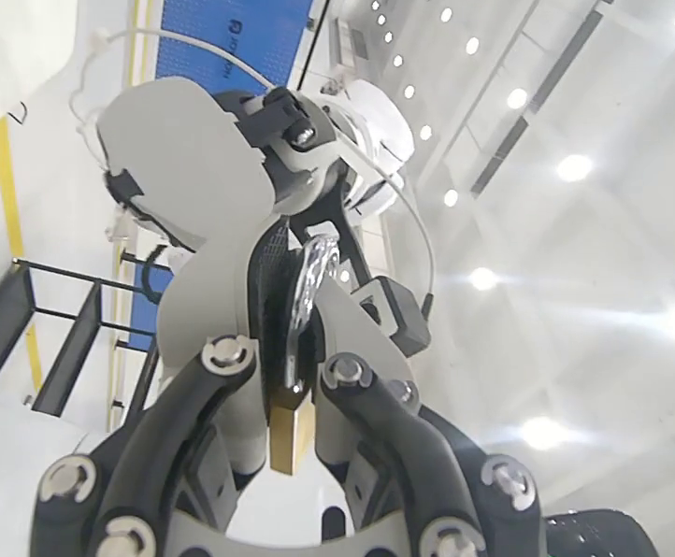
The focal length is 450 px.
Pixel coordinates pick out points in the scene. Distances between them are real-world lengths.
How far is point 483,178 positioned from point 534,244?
2.027 metres

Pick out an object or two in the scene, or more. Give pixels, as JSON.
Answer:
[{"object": "padlock", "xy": [290, 435]}]

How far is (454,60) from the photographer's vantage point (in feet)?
31.645

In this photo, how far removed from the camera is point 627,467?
690.4 cm

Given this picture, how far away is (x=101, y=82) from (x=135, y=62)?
0.536 metres

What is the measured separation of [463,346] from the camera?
28.825 feet

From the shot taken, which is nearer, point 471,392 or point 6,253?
point 6,253

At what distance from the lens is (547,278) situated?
7862 mm

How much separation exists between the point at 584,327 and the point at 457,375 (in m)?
2.342

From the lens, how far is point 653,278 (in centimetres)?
664.5

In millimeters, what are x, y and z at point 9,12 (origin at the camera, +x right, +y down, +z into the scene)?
(-299, -243, 363)

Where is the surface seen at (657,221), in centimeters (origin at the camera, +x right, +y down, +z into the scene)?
(465.6, -82.2, 673.0)

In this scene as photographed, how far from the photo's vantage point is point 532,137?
27.080 ft

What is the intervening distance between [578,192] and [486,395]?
381.1cm

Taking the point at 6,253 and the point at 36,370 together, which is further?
the point at 36,370

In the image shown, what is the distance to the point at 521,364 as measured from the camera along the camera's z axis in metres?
7.924

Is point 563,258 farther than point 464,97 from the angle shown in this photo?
No

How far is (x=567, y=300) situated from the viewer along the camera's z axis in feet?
24.857
